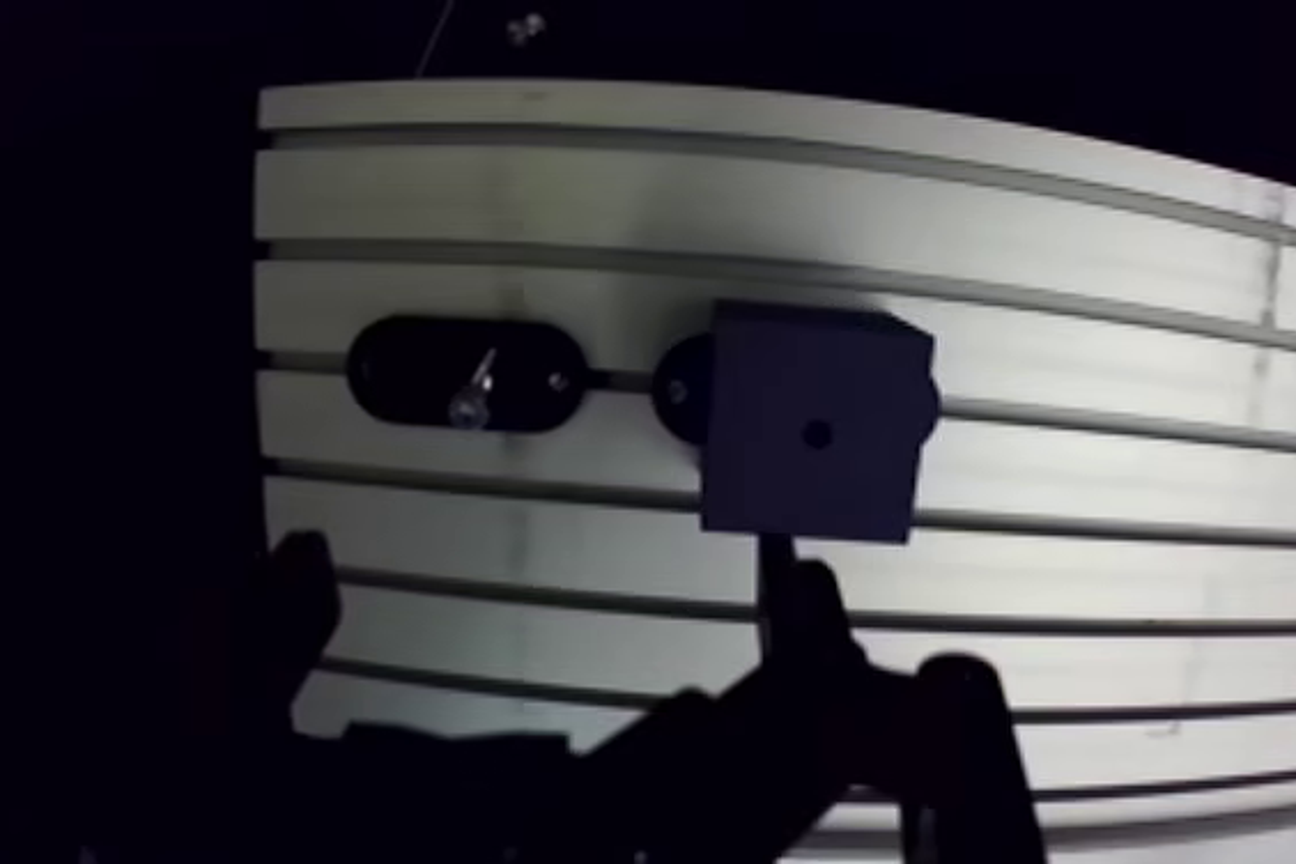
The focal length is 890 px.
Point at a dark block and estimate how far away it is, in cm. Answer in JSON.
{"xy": [823, 421], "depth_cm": 29.7}
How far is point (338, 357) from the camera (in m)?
0.37
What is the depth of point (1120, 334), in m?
0.36
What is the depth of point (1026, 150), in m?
0.34
